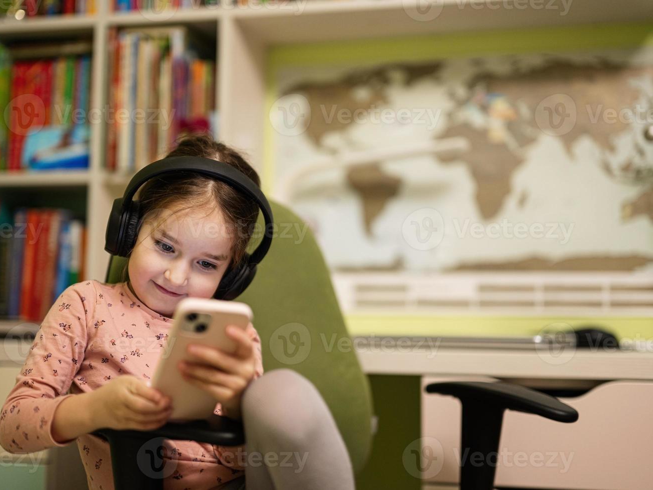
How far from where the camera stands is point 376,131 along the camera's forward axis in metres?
1.70

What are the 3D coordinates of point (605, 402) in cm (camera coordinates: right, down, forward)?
(47, 27, 108)

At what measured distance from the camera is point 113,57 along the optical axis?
1.63 m

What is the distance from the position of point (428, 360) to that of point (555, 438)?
25 cm

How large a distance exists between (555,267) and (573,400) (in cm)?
56

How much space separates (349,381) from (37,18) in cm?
131

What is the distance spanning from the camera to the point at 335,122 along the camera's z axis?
1.73 metres

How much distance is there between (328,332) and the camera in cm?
108

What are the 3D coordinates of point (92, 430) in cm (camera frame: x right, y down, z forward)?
(-23, 18, 62)

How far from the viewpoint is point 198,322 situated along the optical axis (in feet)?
1.76

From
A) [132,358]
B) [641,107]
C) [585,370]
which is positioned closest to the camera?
[132,358]

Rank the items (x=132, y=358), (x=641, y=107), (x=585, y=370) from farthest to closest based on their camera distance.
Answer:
(x=641, y=107) → (x=585, y=370) → (x=132, y=358)

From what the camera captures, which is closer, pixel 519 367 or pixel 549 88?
pixel 519 367

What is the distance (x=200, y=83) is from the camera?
1601 mm

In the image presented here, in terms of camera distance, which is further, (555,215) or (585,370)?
(555,215)

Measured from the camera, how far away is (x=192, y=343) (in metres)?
0.55

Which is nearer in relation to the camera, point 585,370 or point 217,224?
point 217,224

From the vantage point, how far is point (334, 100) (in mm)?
1729

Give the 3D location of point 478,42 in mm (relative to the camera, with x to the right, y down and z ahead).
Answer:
(394, -524, 1662)

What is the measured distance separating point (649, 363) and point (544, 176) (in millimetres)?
638

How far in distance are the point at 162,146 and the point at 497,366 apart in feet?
3.07

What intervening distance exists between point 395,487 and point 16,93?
1.46 m

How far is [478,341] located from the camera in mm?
1248
